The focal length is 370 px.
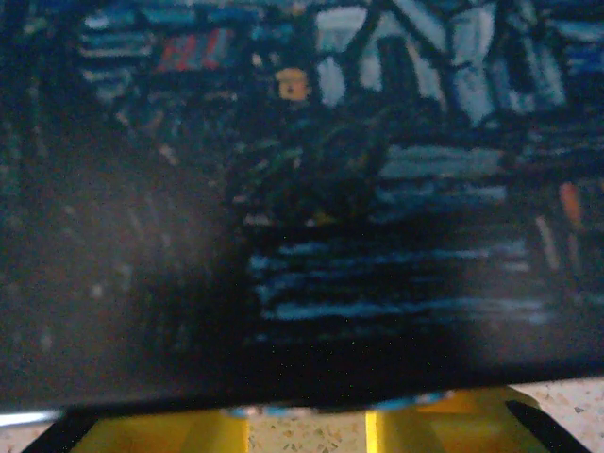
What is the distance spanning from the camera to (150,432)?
0.183 ft

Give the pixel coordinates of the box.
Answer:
(396, 188)

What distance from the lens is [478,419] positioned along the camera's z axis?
56 mm

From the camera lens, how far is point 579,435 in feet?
0.352

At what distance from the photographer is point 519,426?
0.056 meters
